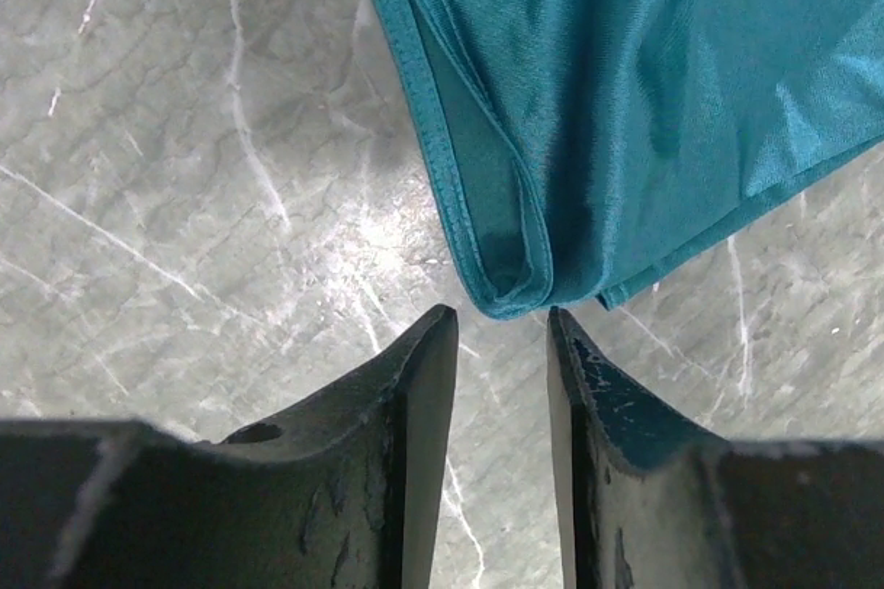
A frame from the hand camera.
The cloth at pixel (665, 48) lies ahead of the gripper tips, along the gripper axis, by 8.1 cm.
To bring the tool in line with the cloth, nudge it right.
